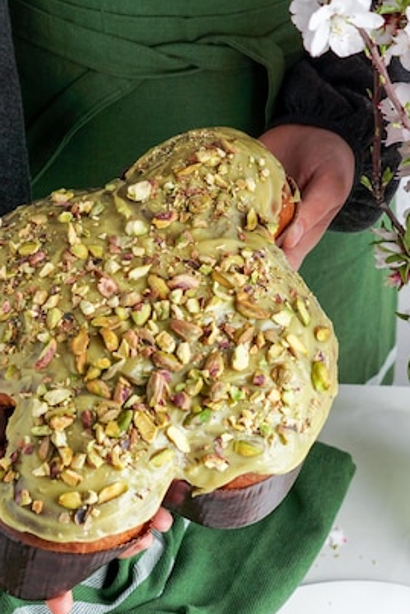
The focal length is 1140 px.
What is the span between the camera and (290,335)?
626 mm

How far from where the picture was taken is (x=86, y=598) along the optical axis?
2.97 ft

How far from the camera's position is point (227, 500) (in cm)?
63

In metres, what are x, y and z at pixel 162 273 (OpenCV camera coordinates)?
(-0.02, -0.02, 0.64)

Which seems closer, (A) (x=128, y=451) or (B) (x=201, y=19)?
(A) (x=128, y=451)

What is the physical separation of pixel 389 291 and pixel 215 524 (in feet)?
2.37

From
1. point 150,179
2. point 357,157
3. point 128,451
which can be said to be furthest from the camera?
point 357,157

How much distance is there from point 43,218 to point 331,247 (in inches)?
21.4

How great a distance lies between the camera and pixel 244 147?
723mm

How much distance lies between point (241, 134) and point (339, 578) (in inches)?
16.2

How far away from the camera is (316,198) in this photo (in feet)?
2.69

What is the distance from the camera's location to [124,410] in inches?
23.5

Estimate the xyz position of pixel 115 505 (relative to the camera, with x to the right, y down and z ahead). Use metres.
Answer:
(-0.05, 0.10, 0.58)

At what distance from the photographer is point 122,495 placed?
23.1 inches

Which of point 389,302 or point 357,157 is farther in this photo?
point 389,302

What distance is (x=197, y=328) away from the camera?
0.62 meters

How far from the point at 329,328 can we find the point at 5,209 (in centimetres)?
33

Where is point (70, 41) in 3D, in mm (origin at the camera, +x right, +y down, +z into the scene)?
(-119, -235, 1017)

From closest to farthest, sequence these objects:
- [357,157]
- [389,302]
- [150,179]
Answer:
[150,179] < [357,157] < [389,302]

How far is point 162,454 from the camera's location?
1.96ft

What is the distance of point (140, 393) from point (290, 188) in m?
0.21

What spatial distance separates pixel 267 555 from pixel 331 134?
1.16 feet

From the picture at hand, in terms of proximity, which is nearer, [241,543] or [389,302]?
[241,543]
